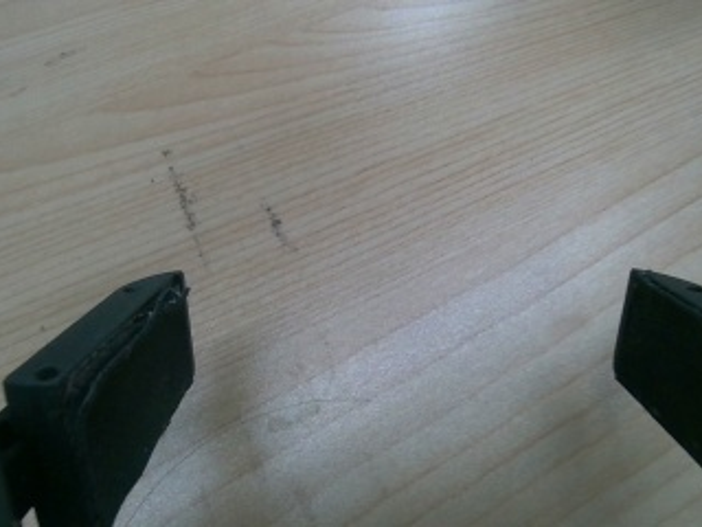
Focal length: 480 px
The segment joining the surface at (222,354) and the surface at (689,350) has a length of 4 inches.
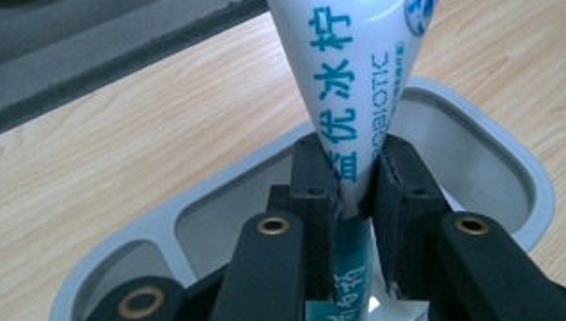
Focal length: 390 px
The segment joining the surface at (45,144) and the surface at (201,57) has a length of 5 inches.
